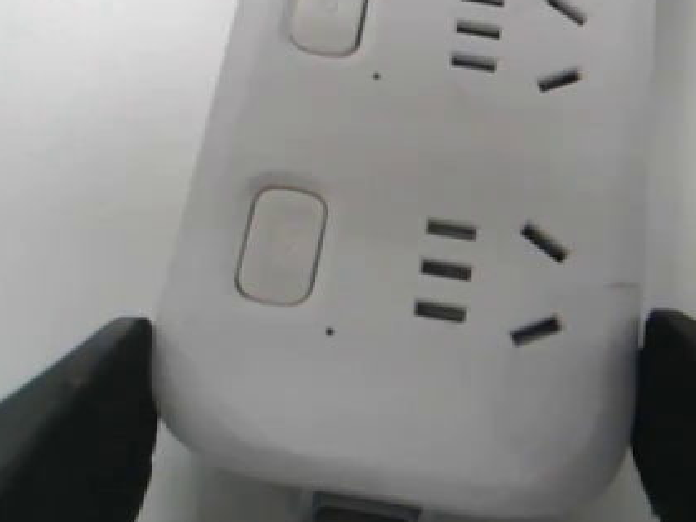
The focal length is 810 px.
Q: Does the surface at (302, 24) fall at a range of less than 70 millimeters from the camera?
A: no
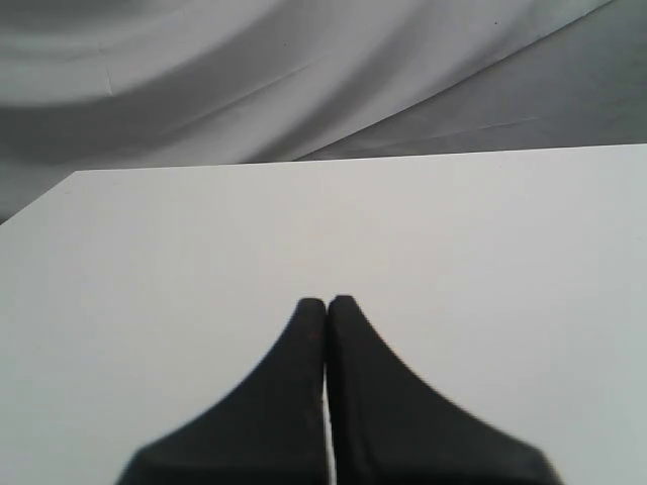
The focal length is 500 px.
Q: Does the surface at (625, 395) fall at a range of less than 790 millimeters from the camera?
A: yes
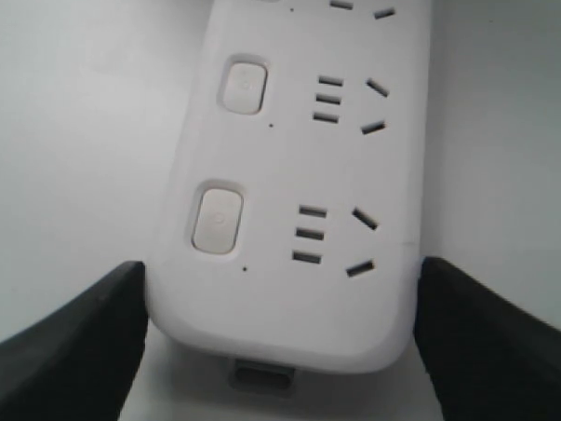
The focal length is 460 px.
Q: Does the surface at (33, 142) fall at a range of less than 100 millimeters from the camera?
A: no
